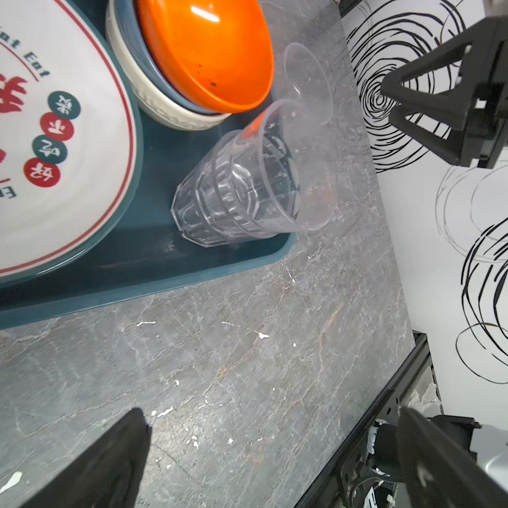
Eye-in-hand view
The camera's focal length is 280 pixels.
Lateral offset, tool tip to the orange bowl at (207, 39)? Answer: Left: 5.3 cm.
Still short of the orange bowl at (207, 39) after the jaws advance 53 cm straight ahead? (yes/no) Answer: No.
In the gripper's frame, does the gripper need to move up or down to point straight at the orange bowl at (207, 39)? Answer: Up.
